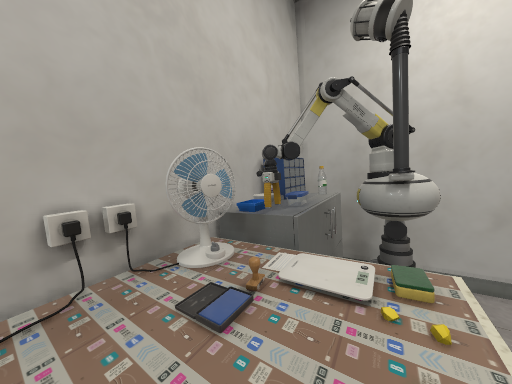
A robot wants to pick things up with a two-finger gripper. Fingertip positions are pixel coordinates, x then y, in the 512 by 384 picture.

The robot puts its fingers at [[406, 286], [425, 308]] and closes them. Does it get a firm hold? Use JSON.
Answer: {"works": false, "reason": "finger_hits_object"}

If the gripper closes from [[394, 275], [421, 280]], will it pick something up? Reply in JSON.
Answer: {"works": false, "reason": "too_narrow"}

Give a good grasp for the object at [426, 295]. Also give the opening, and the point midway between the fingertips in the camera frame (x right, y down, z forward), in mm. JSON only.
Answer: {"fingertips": [[387, 286], [438, 294]], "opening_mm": 89, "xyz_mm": [346, 218, 427]}

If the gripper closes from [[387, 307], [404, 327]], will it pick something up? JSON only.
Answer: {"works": true}

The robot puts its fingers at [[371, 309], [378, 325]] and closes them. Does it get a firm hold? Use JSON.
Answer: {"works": false, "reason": "misses"}

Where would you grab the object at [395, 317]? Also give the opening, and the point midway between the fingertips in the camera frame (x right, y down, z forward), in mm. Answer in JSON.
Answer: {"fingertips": [[378, 316], [402, 316]], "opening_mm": 40, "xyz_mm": [253, 234, 362]}

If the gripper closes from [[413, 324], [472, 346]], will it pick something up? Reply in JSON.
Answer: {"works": true}

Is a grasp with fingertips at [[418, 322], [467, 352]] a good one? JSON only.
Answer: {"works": true}

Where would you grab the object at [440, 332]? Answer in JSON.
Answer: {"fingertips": [[422, 328], [461, 343]]}

